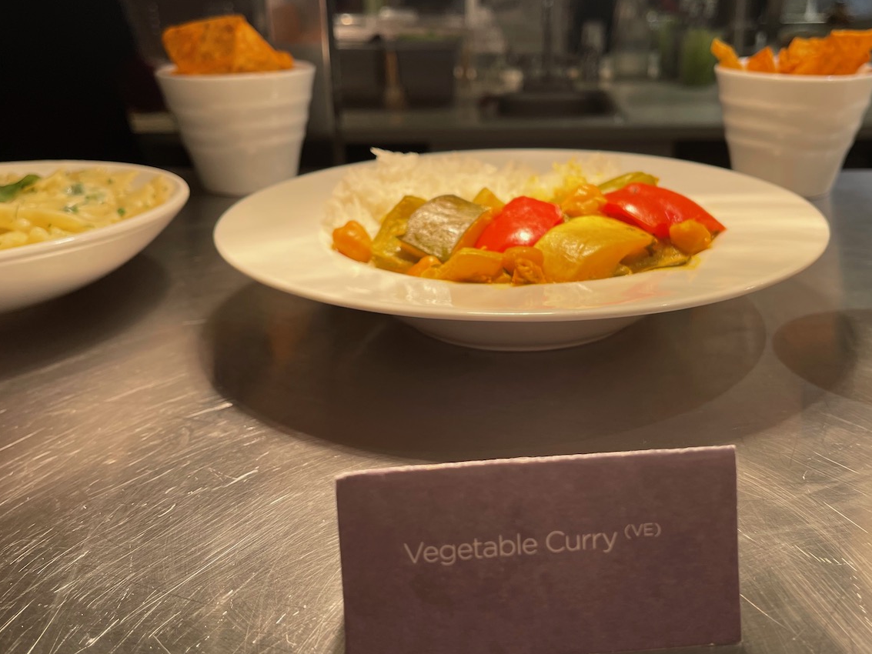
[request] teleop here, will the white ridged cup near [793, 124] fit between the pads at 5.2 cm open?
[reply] No
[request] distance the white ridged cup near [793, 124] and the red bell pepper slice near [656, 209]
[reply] About 22.9 cm
